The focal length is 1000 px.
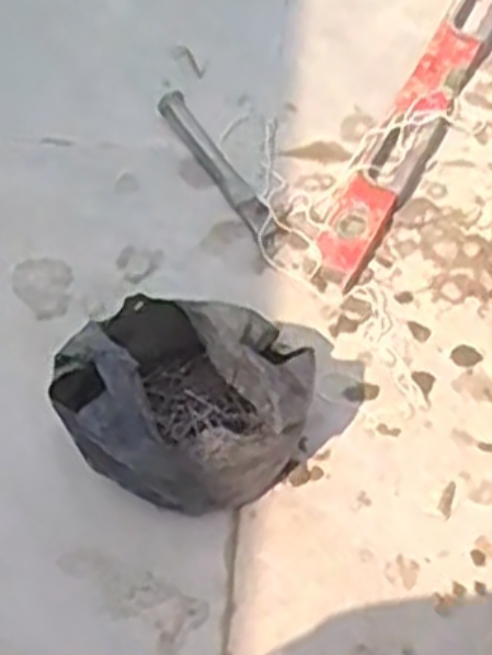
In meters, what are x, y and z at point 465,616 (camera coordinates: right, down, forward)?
(0.189, 0.247, 0.847)

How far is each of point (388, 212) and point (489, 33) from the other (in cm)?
29.6

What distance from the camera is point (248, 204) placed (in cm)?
107.8

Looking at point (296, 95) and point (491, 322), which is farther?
point (296, 95)

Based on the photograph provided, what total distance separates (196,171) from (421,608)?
515 millimetres

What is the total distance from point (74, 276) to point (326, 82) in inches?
14.70

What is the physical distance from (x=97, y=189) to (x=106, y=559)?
410mm

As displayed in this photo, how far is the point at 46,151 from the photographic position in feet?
3.57

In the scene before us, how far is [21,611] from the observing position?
830mm

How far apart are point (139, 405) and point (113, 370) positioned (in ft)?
0.11

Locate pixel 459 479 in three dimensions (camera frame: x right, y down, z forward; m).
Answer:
(0.195, 0.139, 0.920)

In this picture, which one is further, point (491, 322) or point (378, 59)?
point (378, 59)

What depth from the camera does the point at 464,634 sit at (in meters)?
0.84

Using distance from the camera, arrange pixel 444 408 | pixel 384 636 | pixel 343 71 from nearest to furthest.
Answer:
pixel 384 636, pixel 444 408, pixel 343 71

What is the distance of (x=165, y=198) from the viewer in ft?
3.54

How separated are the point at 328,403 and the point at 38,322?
0.981 ft

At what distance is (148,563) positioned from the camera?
858mm

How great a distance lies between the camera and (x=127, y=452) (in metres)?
0.81

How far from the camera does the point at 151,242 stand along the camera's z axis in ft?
3.47

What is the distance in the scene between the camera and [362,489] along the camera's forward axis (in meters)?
0.91

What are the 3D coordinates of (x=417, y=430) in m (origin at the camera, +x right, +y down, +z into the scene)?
(0.160, 0.097, 0.947)

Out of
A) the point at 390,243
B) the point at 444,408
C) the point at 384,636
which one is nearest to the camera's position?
the point at 384,636

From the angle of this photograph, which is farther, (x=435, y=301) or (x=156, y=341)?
(x=435, y=301)
